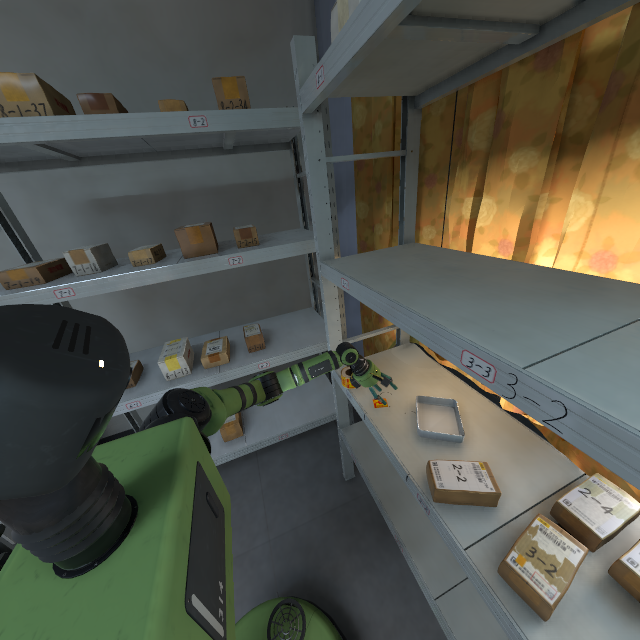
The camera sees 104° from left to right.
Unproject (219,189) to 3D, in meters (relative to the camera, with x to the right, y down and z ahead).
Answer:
(-0.633, -0.821, 1.572)

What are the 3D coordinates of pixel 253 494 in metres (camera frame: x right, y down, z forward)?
(-0.404, 1.061, 1.518)

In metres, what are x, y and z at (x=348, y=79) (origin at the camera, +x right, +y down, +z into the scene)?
(0.072, -0.606, 0.629)

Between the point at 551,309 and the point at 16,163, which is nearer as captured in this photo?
the point at 551,309

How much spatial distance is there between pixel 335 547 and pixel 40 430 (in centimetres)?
156.4

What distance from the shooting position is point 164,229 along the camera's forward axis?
61.21 inches

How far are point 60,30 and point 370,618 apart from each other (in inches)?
113.95

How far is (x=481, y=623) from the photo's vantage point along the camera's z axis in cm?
70.2

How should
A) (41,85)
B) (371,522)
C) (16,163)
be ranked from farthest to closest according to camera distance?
1. (371,522)
2. (16,163)
3. (41,85)

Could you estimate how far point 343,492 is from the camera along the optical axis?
1.469 m

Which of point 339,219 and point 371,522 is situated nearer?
point 371,522

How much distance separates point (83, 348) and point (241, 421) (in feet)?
4.700

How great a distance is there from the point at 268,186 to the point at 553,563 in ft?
6.412

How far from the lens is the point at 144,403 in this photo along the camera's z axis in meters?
1.057

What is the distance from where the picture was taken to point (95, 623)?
0.196 metres

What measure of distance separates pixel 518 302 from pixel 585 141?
48.2cm

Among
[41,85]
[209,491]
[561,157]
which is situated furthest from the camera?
[41,85]

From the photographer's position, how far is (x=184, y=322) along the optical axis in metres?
1.812

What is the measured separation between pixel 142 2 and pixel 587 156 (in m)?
1.933

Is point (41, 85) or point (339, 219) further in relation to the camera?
point (339, 219)

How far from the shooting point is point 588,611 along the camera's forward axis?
0.444m

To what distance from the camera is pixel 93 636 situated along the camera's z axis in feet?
0.622

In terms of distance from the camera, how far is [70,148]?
2.923 ft
